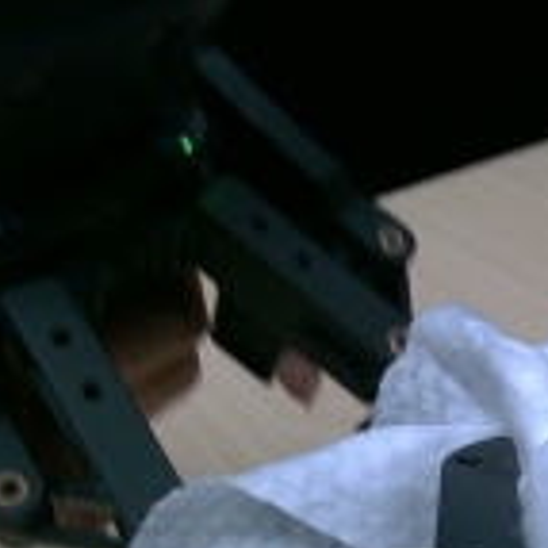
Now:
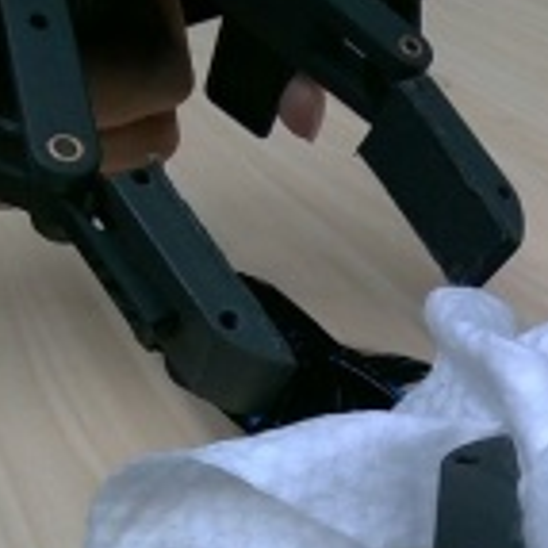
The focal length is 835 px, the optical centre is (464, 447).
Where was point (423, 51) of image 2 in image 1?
moved
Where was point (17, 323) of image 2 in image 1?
out of view
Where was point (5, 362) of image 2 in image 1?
out of view
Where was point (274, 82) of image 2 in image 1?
moved
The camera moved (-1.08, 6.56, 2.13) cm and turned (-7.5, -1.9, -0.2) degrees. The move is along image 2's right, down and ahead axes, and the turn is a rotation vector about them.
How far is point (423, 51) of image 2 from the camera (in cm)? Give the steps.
In image 1: it moved, so can't triangulate
Depth by eye ≈ 16.5 cm
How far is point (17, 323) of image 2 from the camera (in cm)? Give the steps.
In image 1: out of view, so can't triangulate
Depth by eye ≈ 27.1 cm
